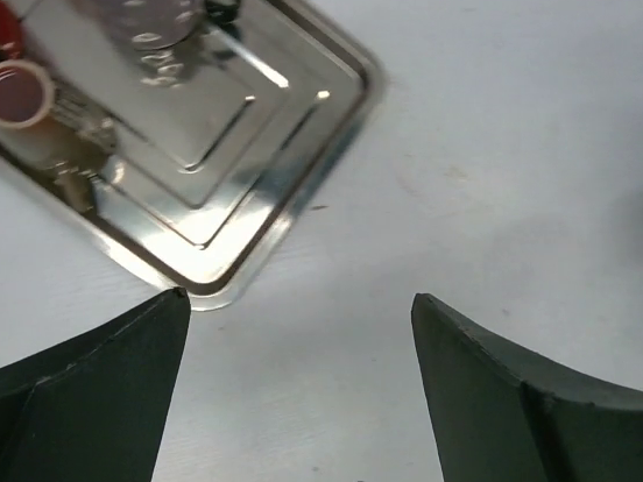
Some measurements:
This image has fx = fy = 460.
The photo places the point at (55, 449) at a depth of 75 millimeters.
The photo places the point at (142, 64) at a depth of 362 millimeters.
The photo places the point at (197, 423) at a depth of 344 millimeters.
